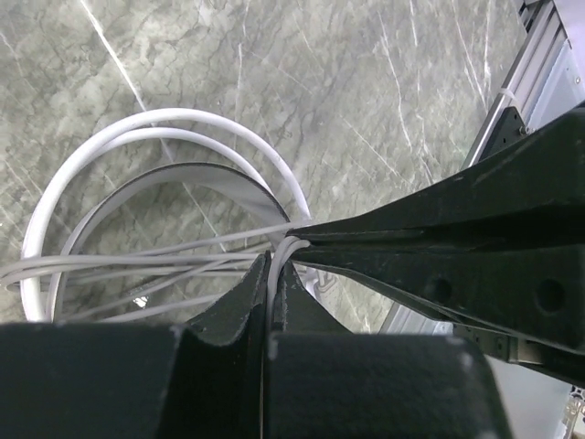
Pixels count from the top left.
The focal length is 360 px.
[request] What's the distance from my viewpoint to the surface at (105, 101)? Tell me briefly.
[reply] From the viewpoint of this photo, the surface at (105, 101) is 21.3 centimeters away.
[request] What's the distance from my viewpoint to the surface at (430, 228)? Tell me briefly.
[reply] From the viewpoint of this photo, the surface at (430, 228) is 11.4 centimeters away.
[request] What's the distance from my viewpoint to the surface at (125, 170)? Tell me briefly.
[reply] From the viewpoint of this photo, the surface at (125, 170) is 22.1 centimeters away.
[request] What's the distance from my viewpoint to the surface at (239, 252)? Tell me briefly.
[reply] From the viewpoint of this photo, the surface at (239, 252) is 25.4 centimeters away.
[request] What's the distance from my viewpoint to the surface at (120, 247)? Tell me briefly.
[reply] From the viewpoint of this photo, the surface at (120, 247) is 22.2 centimeters away.
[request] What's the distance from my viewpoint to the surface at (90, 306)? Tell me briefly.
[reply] From the viewpoint of this photo, the surface at (90, 306) is 21.5 centimeters away.
